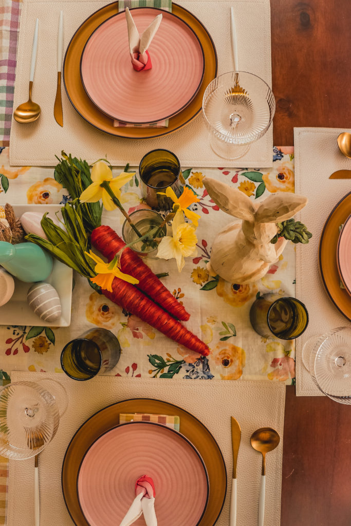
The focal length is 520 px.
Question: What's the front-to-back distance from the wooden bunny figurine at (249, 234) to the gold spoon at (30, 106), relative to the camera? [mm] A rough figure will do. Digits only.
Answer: 270

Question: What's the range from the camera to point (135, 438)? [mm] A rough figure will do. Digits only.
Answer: 910

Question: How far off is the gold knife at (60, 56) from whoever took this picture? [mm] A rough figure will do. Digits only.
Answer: 1007

